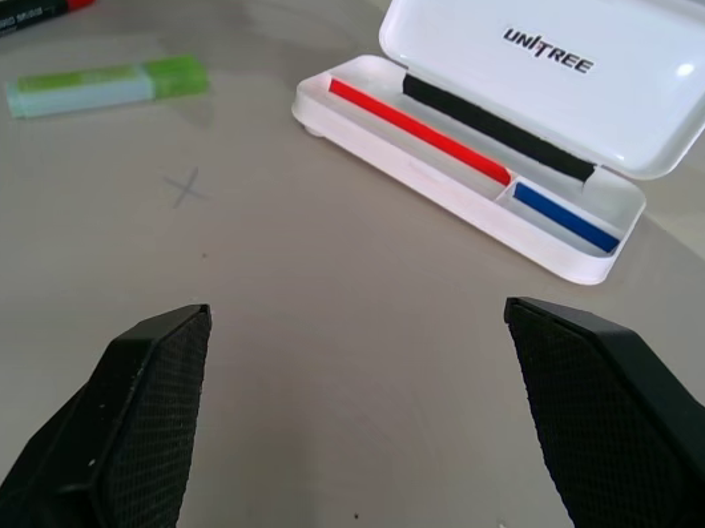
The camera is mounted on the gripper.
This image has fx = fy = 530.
Prompt: From where this photo was taken, how far away is the surface at (x=276, y=40)?
Response: About 38 centimeters from the camera.

Prompt: quick q: the surface at (x=125, y=456) under 9 centimeters from the cam?
Response: yes

Prompt: Estimate how far from the lens the surface at (x=129, y=83) is.
Response: About 30 centimeters from the camera.

Prompt: Let me know the depth of the surface at (x=503, y=154).
Response: Somewhere near 33 centimeters.

Prompt: How much is the distance from the surface at (x=306, y=224) to the surface at (x=503, y=154)?
Response: Approximately 15 centimeters.

Prompt: what is distance of the surface at (x=105, y=115) to the camera
Response: Somewhere near 29 centimeters.

